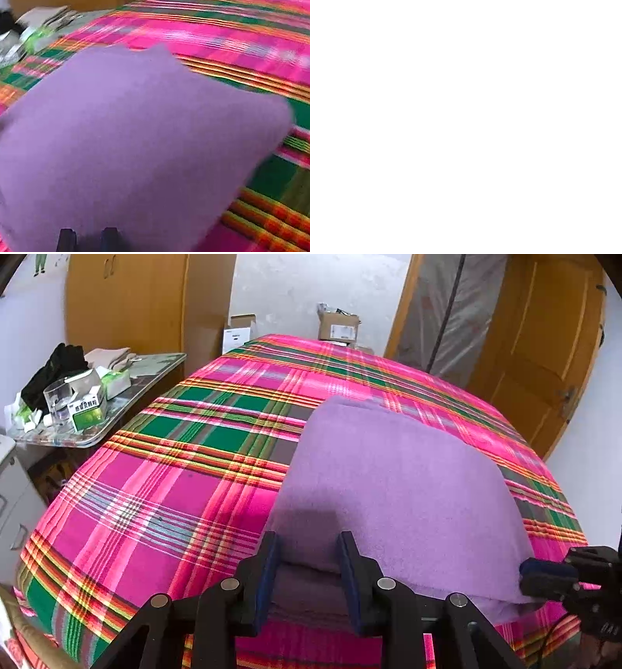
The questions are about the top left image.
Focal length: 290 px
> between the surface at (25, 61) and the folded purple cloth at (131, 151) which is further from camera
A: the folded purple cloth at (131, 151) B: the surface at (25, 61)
B
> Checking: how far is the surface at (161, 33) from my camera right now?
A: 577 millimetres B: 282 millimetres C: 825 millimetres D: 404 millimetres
D
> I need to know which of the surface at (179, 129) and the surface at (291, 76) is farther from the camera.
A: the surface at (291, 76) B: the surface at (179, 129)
A
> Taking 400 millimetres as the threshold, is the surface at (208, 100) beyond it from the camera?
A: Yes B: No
B
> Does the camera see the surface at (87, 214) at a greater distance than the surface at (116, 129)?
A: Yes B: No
B
